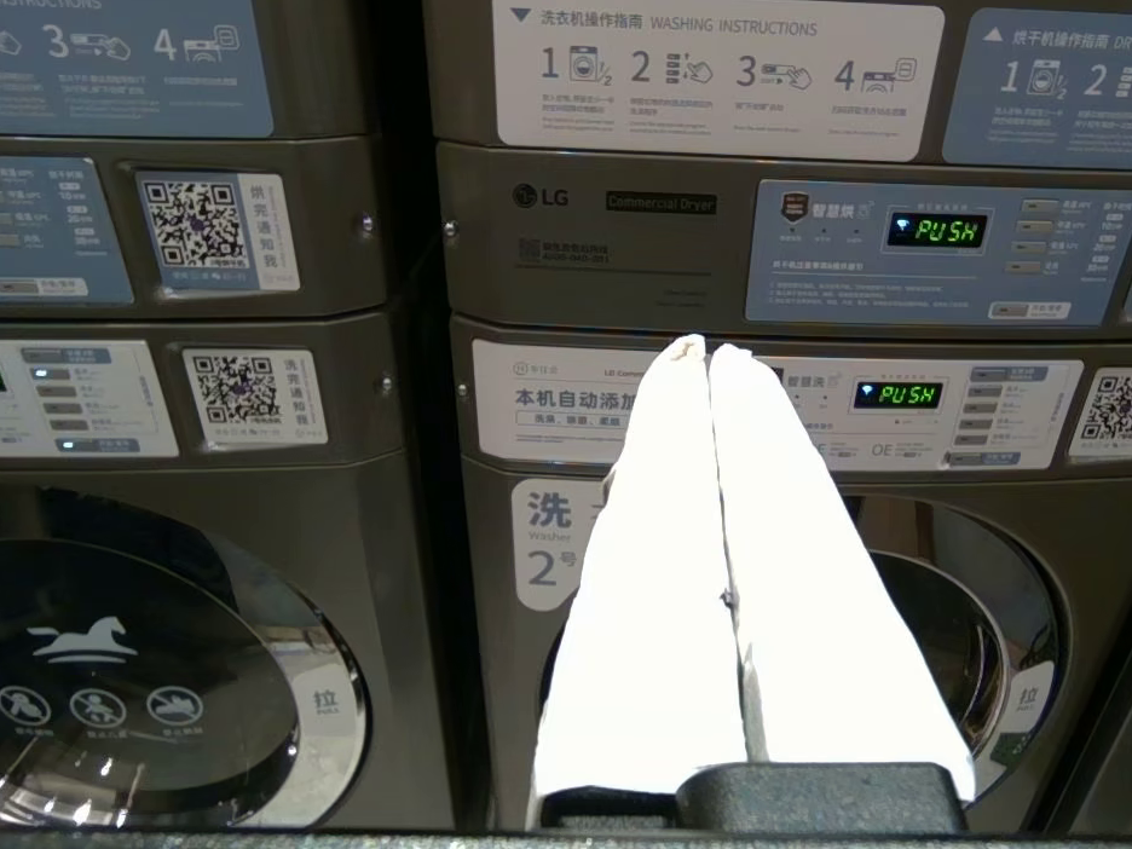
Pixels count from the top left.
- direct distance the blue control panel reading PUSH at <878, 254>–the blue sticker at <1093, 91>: 0.17 m
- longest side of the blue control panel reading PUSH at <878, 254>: 0.28 m
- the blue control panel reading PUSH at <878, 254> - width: 0.10 m
